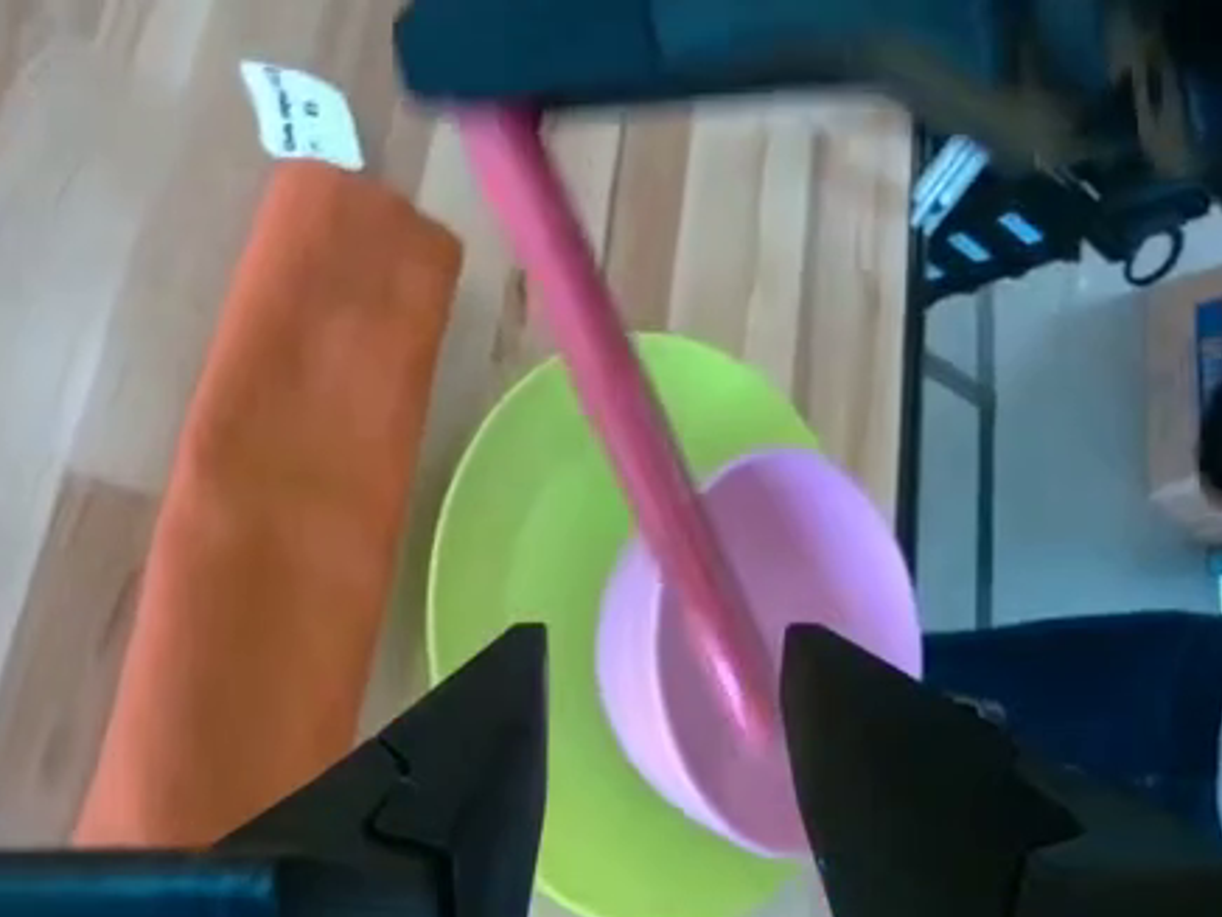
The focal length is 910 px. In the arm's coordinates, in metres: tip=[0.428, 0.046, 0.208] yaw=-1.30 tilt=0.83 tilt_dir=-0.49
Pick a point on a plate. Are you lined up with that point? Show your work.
Plate: at (640, 870)
Going straight down, the gripper lands at: (230, 697)
Offset right in the image ~ 0.172 m
Offset up in the image ~ -0.068 m
Image right, in the arm's axes = (cos(yaw), sin(yaw)) = (cos(-1.30), sin(-1.30)) = (0.267, -0.964)
Image up, in the arm's axes = (-sin(yaw), cos(yaw)) = (0.964, 0.267)
Move = offset right * image right + offset up * image up = 0.172 * (0.267, -0.964) + (-0.068) * (0.964, 0.267) = (-0.020, -0.184) m
Target = tip + move = (0.428, 0.046) + (-0.020, -0.184) = (0.408, -0.138) m
Length of the move = sqrt((-0.020)**2 + (-0.184)**2) = 0.185 m
Lined up (within 0.02 m)? 0.185 >= 0.02, so no
